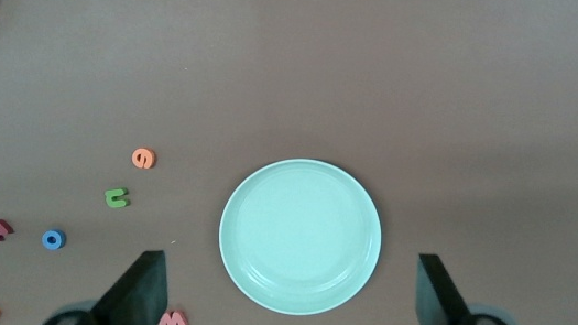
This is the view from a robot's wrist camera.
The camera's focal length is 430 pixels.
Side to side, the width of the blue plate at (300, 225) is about 19.7 cm.
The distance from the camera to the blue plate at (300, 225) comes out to 53.6 cm.
